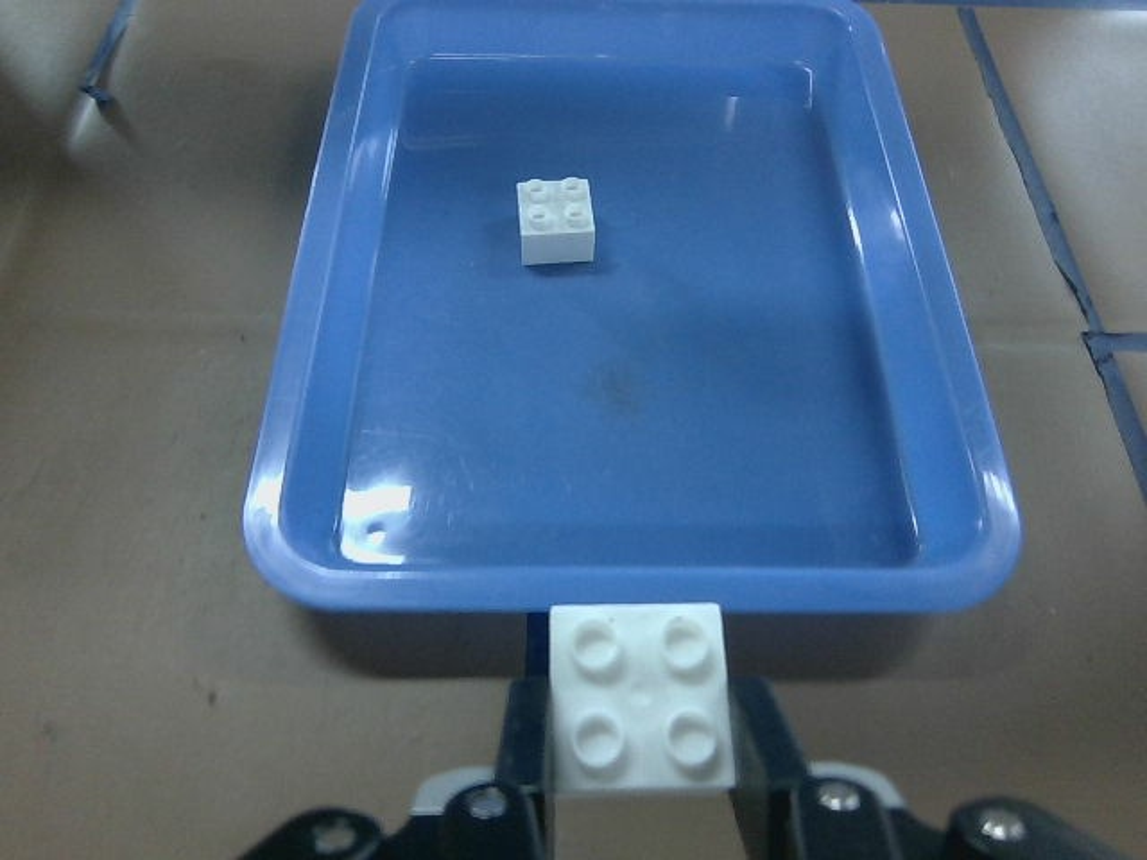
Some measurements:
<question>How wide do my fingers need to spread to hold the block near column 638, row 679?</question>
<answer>Around 1.2 inches</answer>
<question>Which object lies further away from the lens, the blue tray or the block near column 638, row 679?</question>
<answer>The blue tray</answer>
